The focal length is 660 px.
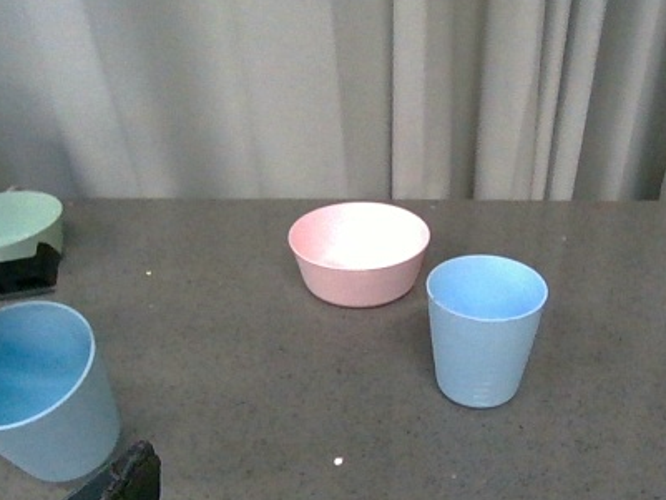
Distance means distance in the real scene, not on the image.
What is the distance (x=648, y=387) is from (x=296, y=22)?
449 mm

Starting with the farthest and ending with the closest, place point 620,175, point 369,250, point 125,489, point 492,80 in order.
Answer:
point 620,175
point 492,80
point 369,250
point 125,489

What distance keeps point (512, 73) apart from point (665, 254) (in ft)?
0.745

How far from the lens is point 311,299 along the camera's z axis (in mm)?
561

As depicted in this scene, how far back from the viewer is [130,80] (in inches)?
27.48

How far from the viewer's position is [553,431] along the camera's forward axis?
0.410 metres

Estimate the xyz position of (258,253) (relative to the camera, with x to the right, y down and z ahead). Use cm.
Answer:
(-7.0, 0.4, 63.7)

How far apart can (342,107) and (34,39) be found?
313 millimetres

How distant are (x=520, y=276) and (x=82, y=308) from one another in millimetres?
361

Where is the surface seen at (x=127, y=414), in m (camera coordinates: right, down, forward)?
(-0.138, 0.110, 0.444)

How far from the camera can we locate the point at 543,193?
0.720 metres

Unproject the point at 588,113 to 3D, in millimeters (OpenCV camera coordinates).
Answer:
(265, -141, 681)

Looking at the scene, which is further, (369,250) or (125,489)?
(369,250)

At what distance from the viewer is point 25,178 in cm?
78.7

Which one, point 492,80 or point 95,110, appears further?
point 95,110

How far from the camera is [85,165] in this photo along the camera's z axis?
75.6 cm

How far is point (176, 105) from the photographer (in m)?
0.723

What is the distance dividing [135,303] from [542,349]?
33.6 cm

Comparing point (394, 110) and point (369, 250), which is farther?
point (394, 110)

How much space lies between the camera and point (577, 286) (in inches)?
22.18

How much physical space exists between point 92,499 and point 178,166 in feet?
2.286

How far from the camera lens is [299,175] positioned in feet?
2.423

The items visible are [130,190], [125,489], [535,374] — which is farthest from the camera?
[130,190]
